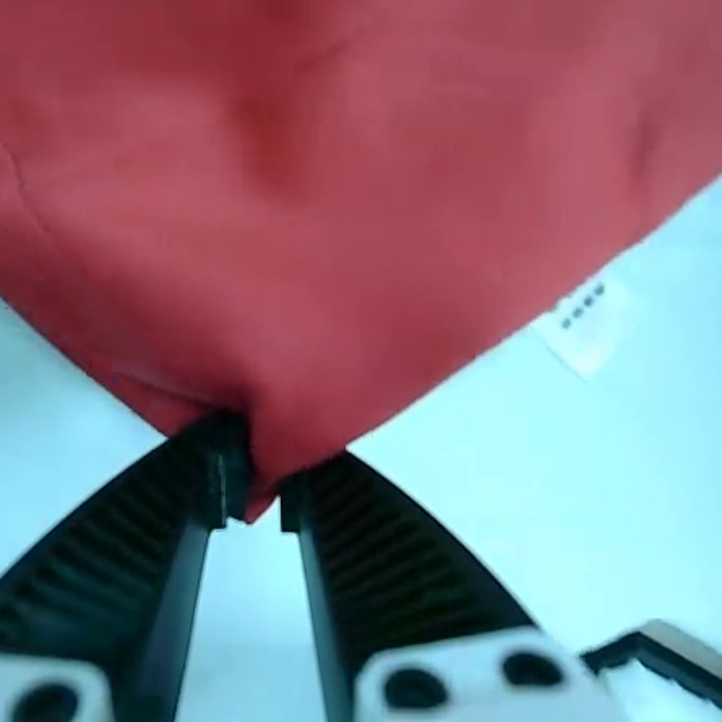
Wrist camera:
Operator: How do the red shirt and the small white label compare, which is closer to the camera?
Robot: The red shirt is closer to the camera.
